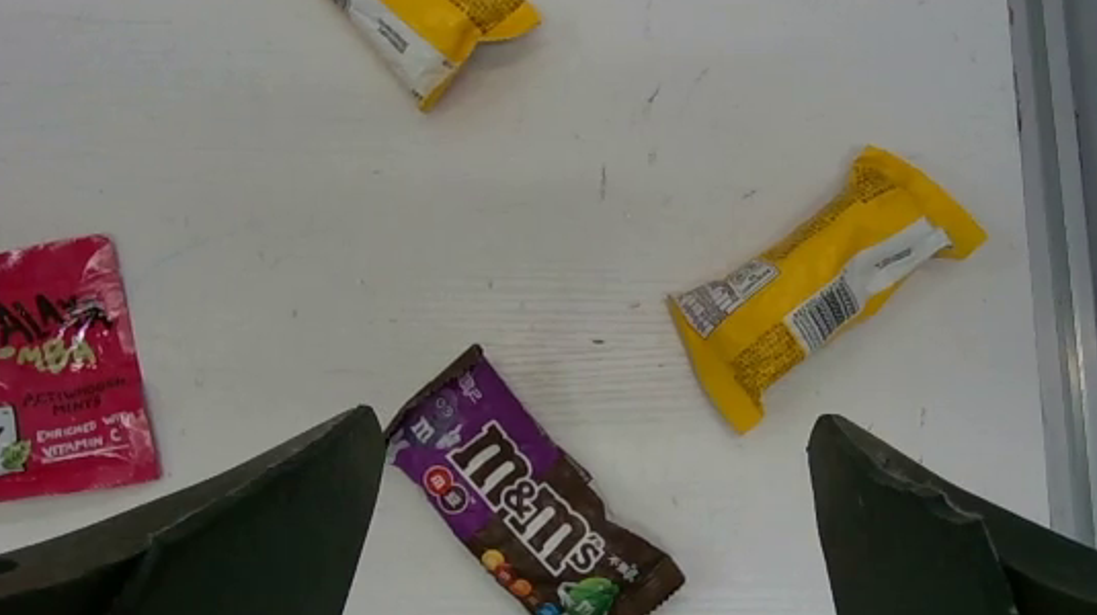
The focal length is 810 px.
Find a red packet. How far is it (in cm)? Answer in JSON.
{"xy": [60, 419], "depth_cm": 31.3}
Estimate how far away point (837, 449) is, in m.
0.13
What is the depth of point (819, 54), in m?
0.36
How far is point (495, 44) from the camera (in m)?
0.35
